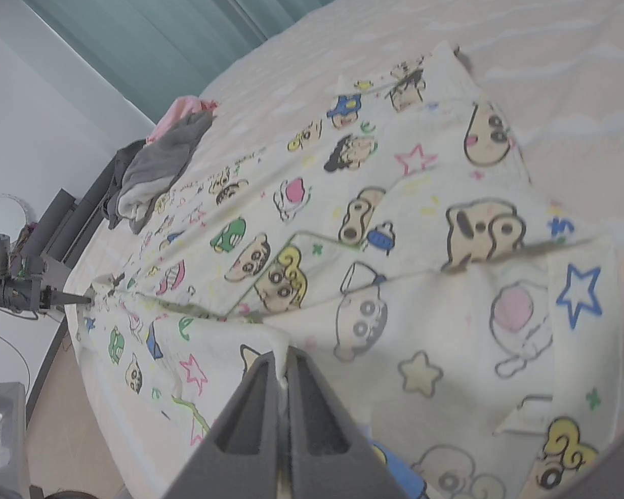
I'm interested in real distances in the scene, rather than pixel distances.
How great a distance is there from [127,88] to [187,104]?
6.677 ft

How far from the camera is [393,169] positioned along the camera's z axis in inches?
6.76

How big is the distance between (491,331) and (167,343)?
0.19 metres

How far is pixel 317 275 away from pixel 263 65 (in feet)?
2.70

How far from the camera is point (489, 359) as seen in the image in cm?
10.0

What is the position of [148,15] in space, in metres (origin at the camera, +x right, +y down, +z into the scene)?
(-1.084, -1.582, 1.140)

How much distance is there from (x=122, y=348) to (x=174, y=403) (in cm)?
12.7

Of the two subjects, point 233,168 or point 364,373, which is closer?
point 364,373

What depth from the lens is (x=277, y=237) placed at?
0.23 m

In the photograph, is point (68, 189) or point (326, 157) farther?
point (68, 189)

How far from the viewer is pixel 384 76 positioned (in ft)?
0.86

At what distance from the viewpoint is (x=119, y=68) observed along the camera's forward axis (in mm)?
1579

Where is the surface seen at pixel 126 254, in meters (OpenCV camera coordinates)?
(-0.391, 0.019, 0.475)

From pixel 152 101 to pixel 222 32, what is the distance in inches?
45.44

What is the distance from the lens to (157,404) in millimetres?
180

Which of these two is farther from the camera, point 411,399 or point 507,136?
point 507,136

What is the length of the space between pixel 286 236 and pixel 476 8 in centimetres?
38.4

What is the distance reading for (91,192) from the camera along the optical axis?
182.4 centimetres

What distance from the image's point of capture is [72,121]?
161.1 centimetres

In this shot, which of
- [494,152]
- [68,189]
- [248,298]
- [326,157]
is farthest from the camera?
[68,189]

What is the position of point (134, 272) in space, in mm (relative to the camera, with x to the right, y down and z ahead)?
(-268, 41, 347)

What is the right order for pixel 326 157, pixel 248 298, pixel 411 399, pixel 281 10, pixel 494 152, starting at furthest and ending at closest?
pixel 281 10 → pixel 326 157 → pixel 248 298 → pixel 494 152 → pixel 411 399

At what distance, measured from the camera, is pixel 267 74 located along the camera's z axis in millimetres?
613
